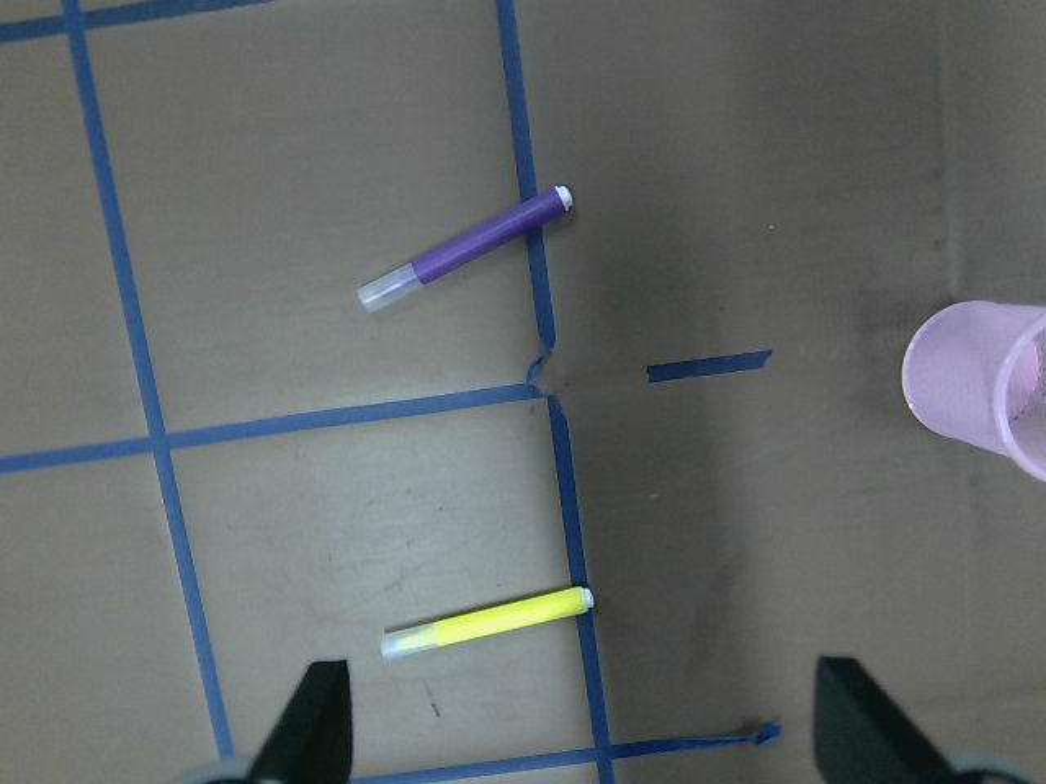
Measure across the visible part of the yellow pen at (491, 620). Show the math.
Real size ≈ 13.5 cm
Endpoints: (381, 646), (593, 597)
Size in pixels = √((593 - 381)² + (646 - 597)²) = 218 px
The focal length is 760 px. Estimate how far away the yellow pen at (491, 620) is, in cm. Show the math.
Distance = focal length × real size / size in pixels = 760 × 13.5 / 218 = 47.1 cm
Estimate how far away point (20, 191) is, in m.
0.431
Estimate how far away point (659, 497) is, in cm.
45.7
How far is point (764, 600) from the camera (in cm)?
46.6
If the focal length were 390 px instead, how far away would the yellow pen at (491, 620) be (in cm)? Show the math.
Distance = focal length × real size / size in pixels = 390 × 13.5 / 218 = 24.2 cm
